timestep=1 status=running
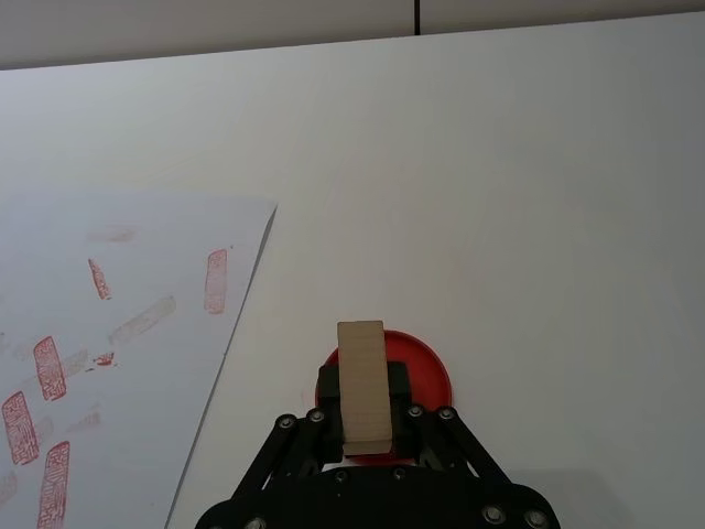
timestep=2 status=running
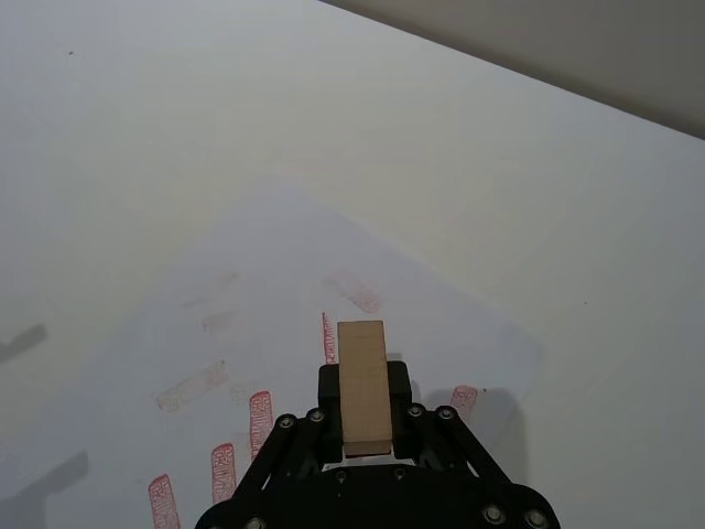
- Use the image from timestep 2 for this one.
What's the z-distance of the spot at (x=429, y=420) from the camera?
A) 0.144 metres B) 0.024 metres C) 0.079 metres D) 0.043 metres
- A) 0.144 metres
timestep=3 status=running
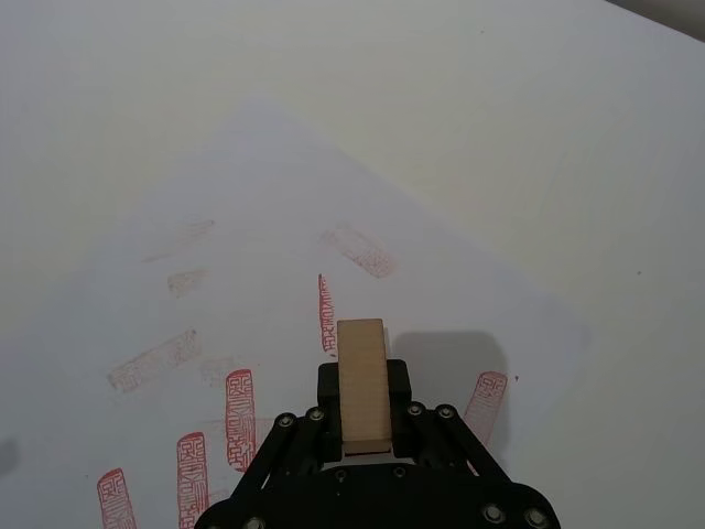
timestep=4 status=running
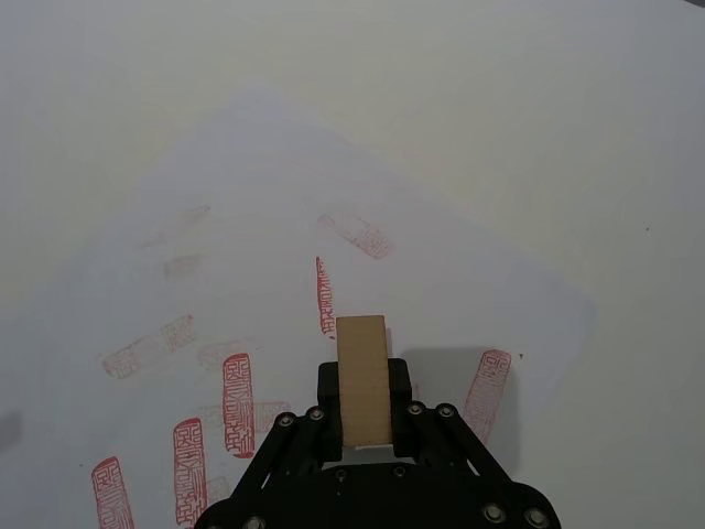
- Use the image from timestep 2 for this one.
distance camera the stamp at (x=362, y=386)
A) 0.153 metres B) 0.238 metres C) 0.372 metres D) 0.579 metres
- A) 0.153 metres
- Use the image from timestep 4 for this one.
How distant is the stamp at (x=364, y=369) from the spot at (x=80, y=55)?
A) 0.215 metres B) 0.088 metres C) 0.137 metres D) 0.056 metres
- A) 0.215 metres
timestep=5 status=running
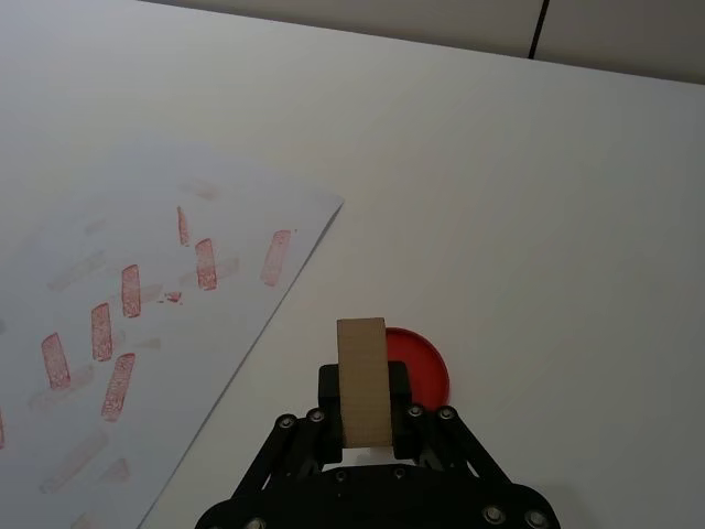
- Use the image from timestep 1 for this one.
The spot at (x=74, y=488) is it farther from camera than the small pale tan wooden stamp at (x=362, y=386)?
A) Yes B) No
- A) Yes
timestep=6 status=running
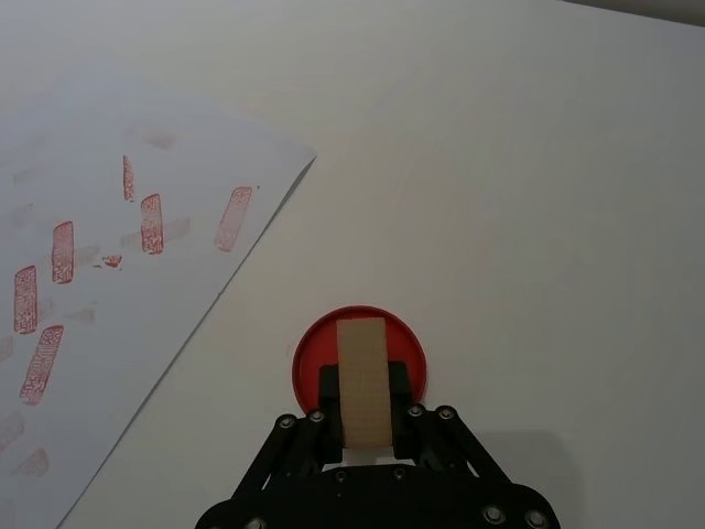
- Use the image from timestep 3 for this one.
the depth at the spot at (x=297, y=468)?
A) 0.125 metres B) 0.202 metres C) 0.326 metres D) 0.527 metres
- A) 0.125 metres
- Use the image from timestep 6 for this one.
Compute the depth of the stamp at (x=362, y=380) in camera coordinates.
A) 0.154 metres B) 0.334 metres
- A) 0.154 metres
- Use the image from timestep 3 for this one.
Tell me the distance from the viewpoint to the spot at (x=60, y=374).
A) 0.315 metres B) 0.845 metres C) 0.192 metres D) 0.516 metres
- C) 0.192 metres
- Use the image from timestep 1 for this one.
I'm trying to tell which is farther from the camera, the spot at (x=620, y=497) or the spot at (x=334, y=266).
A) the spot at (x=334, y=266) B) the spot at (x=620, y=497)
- A) the spot at (x=334, y=266)
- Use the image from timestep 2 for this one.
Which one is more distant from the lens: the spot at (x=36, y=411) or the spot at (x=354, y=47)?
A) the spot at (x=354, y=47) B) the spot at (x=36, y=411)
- A) the spot at (x=354, y=47)
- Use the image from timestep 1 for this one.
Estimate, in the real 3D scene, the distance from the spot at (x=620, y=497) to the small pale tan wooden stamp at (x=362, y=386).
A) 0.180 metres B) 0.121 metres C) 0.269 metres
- B) 0.121 metres
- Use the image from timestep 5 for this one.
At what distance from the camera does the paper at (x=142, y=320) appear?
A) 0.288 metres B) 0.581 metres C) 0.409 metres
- A) 0.288 metres
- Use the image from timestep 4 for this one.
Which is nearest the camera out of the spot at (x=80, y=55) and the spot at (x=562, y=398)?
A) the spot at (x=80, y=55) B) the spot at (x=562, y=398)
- B) the spot at (x=562, y=398)
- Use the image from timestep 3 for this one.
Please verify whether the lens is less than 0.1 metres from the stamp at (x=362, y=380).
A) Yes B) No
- B) No
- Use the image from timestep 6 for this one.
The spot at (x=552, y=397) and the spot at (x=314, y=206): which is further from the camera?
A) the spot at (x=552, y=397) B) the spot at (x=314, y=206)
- B) the spot at (x=314, y=206)
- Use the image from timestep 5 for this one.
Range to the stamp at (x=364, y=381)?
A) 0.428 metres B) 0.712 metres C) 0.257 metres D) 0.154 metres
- D) 0.154 metres
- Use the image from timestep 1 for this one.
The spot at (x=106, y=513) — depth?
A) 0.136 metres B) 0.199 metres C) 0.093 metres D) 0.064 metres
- B) 0.199 metres
